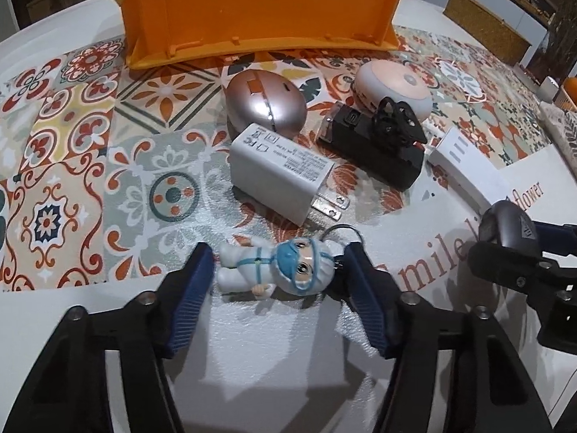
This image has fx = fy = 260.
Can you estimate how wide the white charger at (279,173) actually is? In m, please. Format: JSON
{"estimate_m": 0.036}
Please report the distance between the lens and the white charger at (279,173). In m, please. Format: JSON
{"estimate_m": 0.115}
